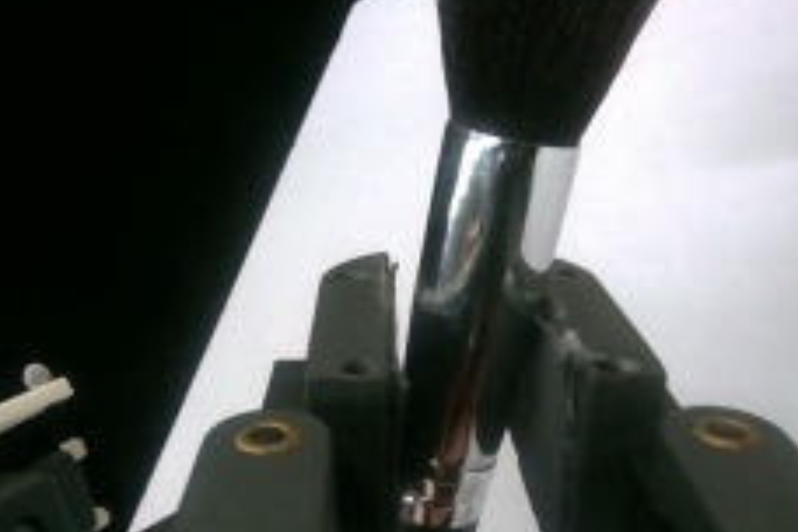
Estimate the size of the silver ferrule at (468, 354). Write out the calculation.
Real size ≈ 4.6 cm
Edge pixels: (434, 527), (511, 140)
Size in the image = √((511 - 434)² + (527 - 140)²) = 395 px
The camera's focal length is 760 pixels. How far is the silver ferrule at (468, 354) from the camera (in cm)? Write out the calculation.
Depth = focal length × real size / size in the image = 760 × 4.6 / 395 = 8.9 cm
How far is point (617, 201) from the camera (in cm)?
26.1
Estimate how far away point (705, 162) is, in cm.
23.7
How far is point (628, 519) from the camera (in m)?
0.078
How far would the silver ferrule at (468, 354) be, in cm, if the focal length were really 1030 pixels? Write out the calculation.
Depth = focal length × real size / size in the image = 1030 × 4.6 / 395 = 12.0 cm
